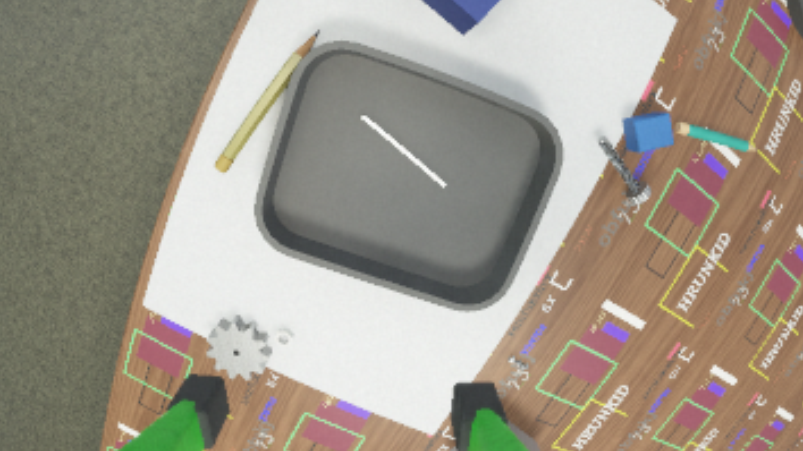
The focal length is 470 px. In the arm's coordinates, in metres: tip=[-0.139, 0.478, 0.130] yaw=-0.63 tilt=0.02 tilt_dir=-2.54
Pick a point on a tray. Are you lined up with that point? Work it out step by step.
Tray: at (386, 196)
Where the gripper would land: (368, 204)
Gap right in the picture ≈ 0.012 m
Gap up in the picture ≈ 0.006 m
Picture right, in the arm's axes = (cos(yaw), sin(yaw)) = (cos(-0.63), sin(-0.63)) = (0.808, -0.589)
Picture up, in the arm's axes = (-sin(yaw), cos(yaw)) = (0.589, 0.808)
Move = gap right × picture right + gap up × picture up = 0.012 × (0.808, -0.589) + 0.006 × (0.589, 0.808) = (0.013, -0.002) m
Goal = tip + move = (-0.139, 0.478) + (0.013, -0.002) = (-0.126, 0.476) m
Distance to move = √(0.013² + (-0.002)²) = 0.013 m
Lined up (within 0.02 m)? 0.013 < 0.02, so yes
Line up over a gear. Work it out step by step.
Gear: at (239, 347)
Where the gripper would land: (368, 204)
Gap right in the picture ≈ -0.098 m
Gap up in the picture ≈ -0.107 m
Picture right, in the arm's axes = (cos(yaw), sin(yaw)) = (cos(-0.63), sin(-0.63)) = (0.808, -0.589)
Picture up, in the arm's axes = (-sin(yaw), cos(yaw)) = (0.589, 0.808)
Move = gap right × picture right + gap up × picture up = -0.098 × (0.808, -0.589) + (-0.107) × (0.589, 0.808) = (-0.142, -0.029) m
Goal = tip + move = (-0.139, 0.478) + (-0.142, -0.029) = (-0.281, 0.449) m
Distance to move = √((-0.142)² + (-0.029)²) = 0.145 m
Lined up before moving (within 0.02 m)? 0.145 ≥ 0.02, so no
